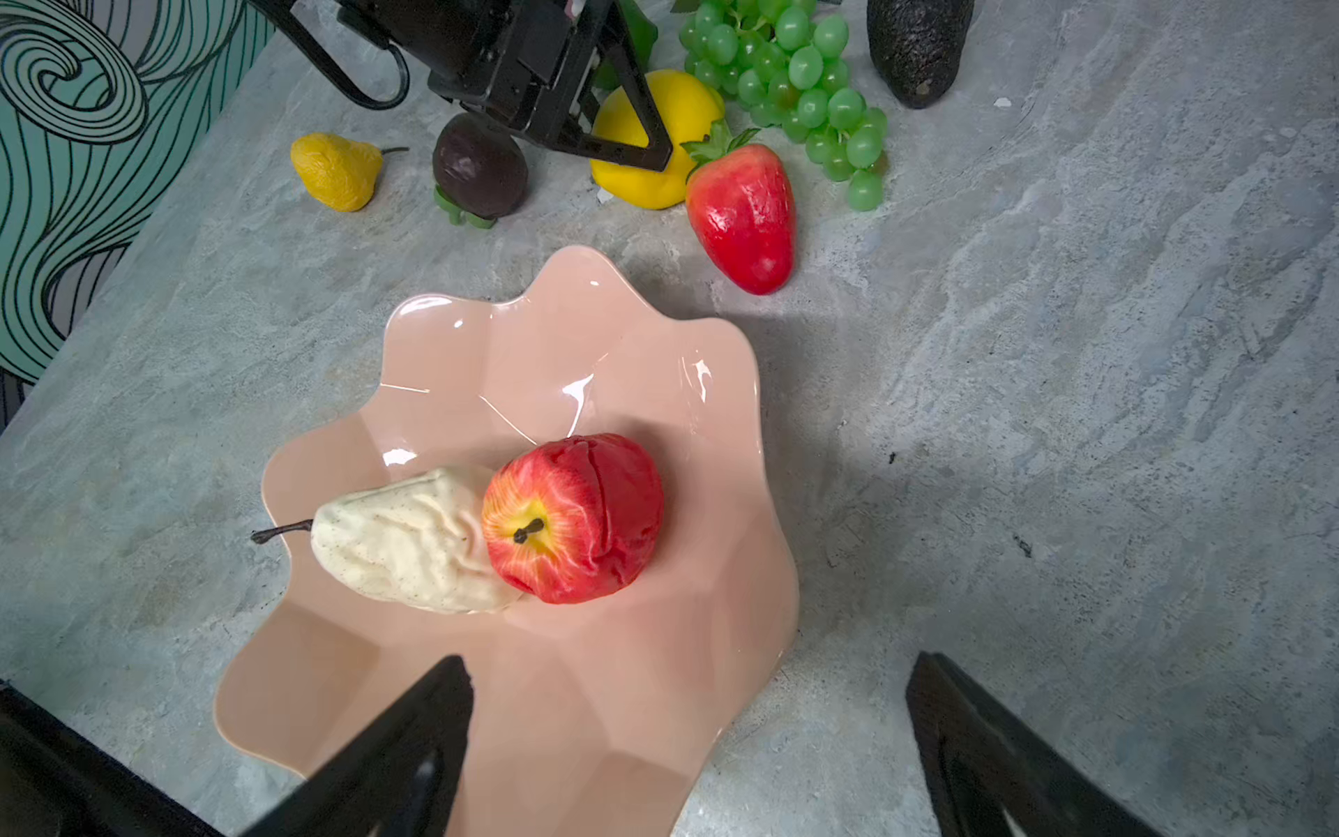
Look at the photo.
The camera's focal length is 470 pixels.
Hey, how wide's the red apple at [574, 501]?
Something like 7.2 centimeters.
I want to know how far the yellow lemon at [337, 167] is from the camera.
It's about 36.9 centimeters away.
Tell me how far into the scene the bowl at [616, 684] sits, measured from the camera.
Estimated at 20.0 centimeters.
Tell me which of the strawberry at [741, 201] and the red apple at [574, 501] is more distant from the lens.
It's the strawberry.
